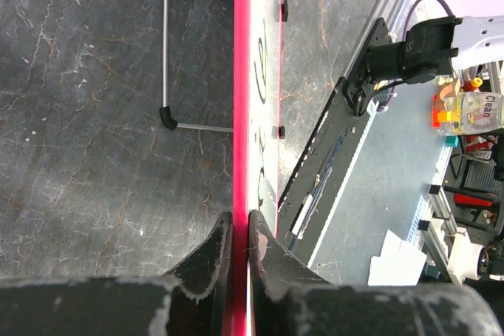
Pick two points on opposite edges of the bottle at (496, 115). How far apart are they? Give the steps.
Actual span ≈ 9.4 cm
Opposite edges: (495, 93), (497, 129)
Apparent span = √((497 − 495)² + (129 − 93)²) = 36 px
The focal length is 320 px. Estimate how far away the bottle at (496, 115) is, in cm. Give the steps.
Depth = focal length × actual span / apparent span = 320 × 9.4 / 36 = 83.6 cm
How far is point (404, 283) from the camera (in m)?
0.785
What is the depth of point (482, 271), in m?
0.964
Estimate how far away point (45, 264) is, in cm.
26.8
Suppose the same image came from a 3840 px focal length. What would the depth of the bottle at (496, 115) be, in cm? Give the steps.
Depth = focal length × actual span / apparent span = 3840 × 9.4 / 36 = 1002.7 cm
